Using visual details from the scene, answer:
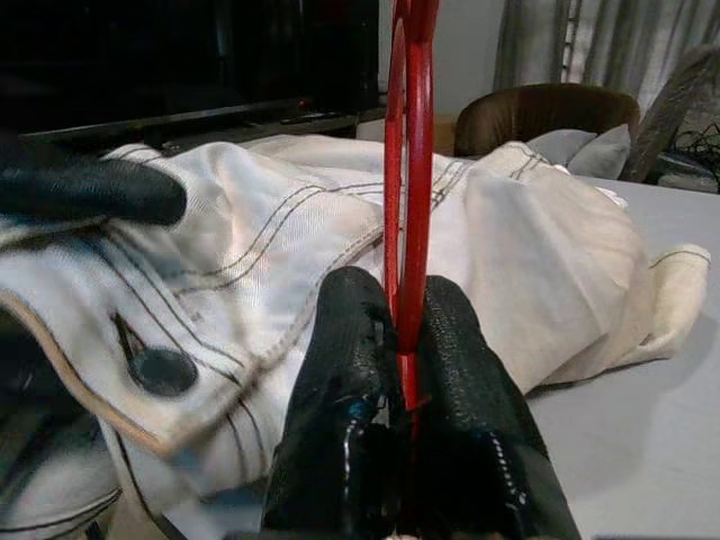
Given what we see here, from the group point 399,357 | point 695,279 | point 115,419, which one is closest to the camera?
point 399,357

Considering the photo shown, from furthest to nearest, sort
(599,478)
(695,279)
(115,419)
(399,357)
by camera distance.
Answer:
(695,279) → (599,478) → (115,419) → (399,357)

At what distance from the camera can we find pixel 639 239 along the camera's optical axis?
0.267m

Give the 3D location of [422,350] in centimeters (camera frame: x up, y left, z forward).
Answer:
(-1.3, -1.0, 7.1)

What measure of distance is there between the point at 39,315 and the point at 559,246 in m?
0.216

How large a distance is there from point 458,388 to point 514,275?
0.179 m

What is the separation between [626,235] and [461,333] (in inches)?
9.44

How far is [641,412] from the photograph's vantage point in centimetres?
24.1

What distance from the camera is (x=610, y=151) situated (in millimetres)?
1191

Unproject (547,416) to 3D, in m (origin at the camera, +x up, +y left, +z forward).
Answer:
(-0.080, -0.100, 0.237)

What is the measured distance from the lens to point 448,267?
0.214m

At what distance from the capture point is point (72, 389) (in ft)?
0.354

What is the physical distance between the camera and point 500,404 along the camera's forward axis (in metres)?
0.061

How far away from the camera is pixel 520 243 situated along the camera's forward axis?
0.770ft

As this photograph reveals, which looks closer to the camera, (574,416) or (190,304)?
(190,304)

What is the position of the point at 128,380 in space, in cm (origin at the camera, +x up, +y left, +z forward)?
(-3.0, 5.9, 11.7)

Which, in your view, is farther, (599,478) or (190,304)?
(599,478)

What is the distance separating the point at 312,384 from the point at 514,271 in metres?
0.186

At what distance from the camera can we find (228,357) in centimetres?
13.4

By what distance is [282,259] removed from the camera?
168mm

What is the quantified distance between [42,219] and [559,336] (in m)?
0.214

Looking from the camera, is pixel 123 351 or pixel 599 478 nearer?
pixel 123 351

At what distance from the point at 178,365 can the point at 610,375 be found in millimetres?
249
